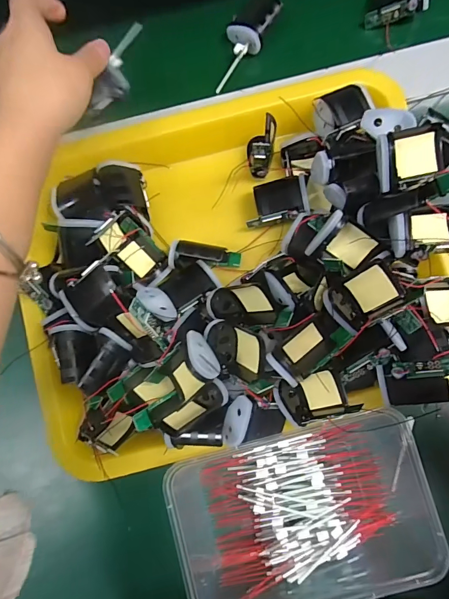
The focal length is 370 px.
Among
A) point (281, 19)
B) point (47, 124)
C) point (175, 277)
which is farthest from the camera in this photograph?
point (281, 19)

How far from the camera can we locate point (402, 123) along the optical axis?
0.841 ft

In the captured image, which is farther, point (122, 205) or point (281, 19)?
point (281, 19)

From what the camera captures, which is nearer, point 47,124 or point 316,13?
point 47,124

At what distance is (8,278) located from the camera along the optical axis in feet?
0.710

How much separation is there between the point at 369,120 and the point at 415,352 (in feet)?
0.539

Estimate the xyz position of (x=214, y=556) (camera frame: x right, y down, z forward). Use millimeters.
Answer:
(-7, 196, 272)

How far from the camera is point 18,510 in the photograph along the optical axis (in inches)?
7.26

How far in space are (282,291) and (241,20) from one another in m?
0.268

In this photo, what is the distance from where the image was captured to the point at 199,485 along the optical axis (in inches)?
11.32

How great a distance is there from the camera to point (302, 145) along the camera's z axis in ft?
1.051

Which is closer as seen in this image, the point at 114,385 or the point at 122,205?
the point at 114,385

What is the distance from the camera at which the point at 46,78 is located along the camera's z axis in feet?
0.782

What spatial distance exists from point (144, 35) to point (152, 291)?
10.57 inches

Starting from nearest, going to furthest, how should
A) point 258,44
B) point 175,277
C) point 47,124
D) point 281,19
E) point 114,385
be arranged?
point 47,124
point 114,385
point 175,277
point 258,44
point 281,19

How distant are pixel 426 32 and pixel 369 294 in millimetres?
321

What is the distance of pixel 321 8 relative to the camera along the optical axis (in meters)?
0.381

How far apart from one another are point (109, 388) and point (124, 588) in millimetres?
176

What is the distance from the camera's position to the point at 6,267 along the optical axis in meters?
0.217

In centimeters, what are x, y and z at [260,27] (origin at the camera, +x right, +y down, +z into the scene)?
(3.3, -23.6, 34.3)

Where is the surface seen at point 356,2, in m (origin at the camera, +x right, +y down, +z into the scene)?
(0.126, -0.280, 0.371)

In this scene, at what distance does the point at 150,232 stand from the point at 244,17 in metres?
0.217

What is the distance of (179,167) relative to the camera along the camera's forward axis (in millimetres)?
334
